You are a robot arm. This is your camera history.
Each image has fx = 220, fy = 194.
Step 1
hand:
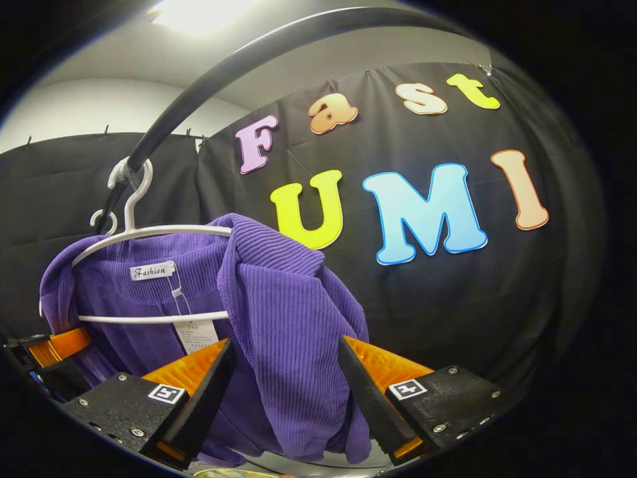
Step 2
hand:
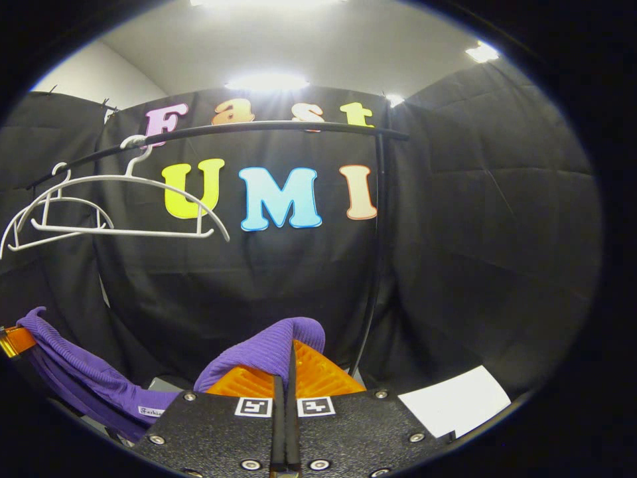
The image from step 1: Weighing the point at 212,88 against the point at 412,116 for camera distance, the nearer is the point at 212,88.
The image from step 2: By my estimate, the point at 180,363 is 80 cm from the camera.
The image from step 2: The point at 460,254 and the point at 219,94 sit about 146 cm from each other.
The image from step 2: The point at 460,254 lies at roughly 67 cm from the camera.
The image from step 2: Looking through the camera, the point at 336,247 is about 95 cm away.
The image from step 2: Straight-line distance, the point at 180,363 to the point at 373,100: 210 cm.
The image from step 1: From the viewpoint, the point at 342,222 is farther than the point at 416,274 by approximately 12 cm.
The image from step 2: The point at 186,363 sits 81 cm from the camera.
